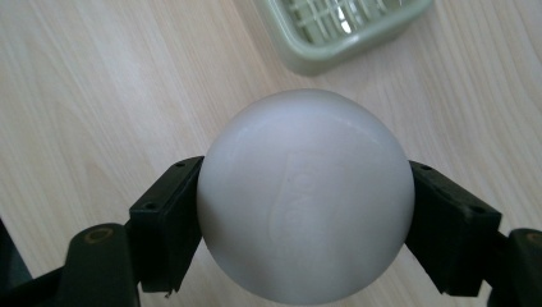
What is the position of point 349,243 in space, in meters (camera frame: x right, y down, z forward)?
(0.021, 0.024, 0.073)

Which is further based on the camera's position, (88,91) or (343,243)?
(88,91)

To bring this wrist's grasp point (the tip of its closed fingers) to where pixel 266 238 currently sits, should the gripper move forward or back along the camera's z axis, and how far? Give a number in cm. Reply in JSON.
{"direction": "back", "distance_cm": 3.8}

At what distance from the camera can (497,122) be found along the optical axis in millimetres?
173

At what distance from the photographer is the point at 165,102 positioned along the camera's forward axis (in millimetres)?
174

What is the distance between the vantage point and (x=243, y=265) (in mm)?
78

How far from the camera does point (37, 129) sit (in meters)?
0.176

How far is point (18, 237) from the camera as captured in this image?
182mm

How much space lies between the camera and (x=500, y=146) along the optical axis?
17.4 cm

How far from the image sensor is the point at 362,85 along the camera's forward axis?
17.2 centimetres

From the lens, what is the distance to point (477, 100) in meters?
0.172

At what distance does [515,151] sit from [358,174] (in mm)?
169

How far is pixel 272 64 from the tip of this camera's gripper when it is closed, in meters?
0.086

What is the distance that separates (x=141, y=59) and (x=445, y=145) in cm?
19.8

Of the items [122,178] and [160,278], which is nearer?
[160,278]

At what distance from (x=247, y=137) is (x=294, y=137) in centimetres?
1.2

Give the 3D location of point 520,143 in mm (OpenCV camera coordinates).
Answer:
(158, -6, 174)

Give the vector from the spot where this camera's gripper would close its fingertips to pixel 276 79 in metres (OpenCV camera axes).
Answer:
(-0.005, -0.052, 0.060)

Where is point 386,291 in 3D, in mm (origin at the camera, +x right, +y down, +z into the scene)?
(78, 92, 185)

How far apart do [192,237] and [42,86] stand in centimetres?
16.7

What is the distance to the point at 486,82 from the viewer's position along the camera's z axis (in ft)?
0.561

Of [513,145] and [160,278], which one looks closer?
[160,278]

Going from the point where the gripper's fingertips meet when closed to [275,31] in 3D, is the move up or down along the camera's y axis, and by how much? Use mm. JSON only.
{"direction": "up", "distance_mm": 71}

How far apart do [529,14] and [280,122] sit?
0.197 m

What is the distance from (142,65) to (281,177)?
14.4cm
